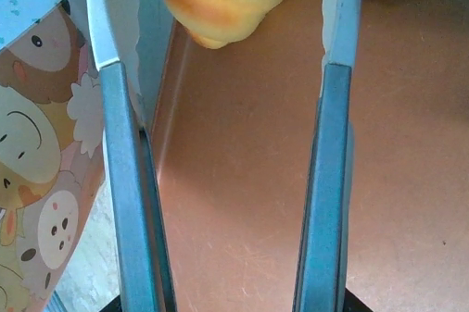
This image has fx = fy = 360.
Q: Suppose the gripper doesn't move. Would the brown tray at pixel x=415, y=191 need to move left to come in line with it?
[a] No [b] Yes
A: b
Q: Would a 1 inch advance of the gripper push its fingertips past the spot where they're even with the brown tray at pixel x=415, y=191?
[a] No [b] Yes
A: a
